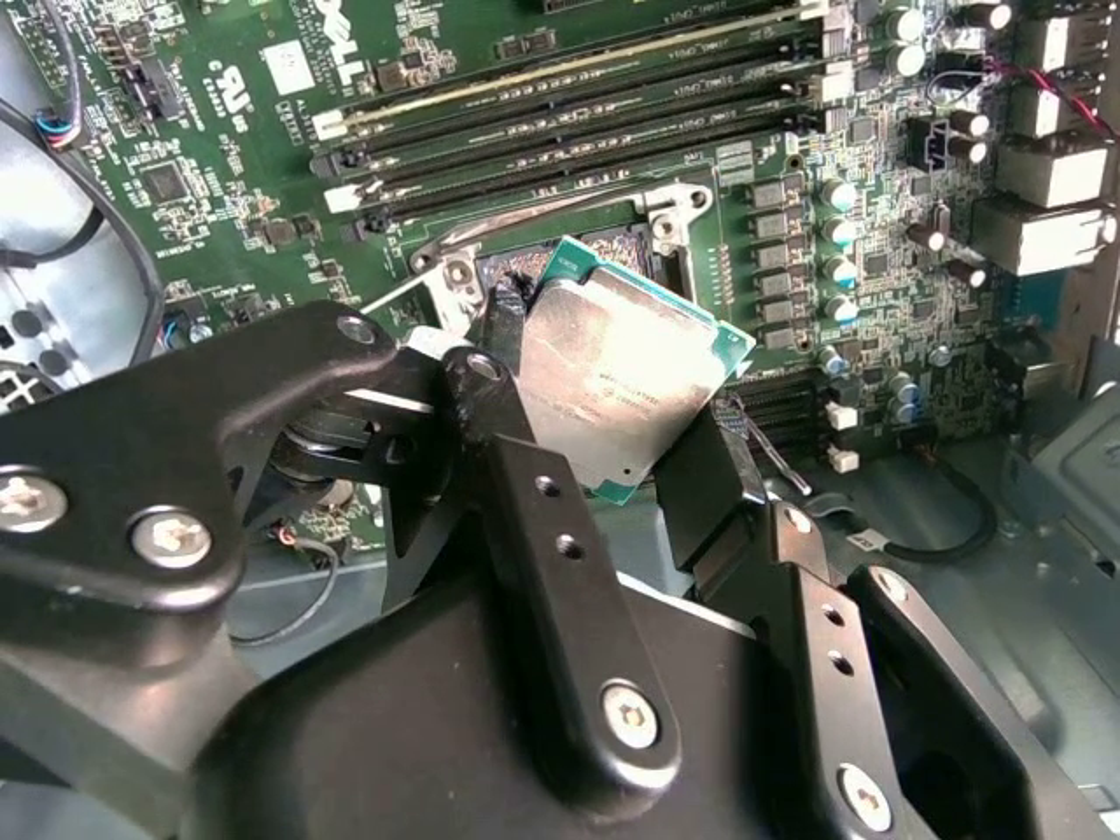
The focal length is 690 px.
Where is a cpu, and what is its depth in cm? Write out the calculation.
Pixel: (611, 377)
Opposite edges: (523, 333), (689, 423)
Size in the image = √((689 - 523)² + (423 - 333)²) = 189 px
Real size ≈ 4.0 cm
Distance = focal length · real size / size in the image = 690 · 4.0 / 189 = 14.6 cm
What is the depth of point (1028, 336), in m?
0.245
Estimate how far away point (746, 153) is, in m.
0.220
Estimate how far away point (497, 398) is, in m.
0.114
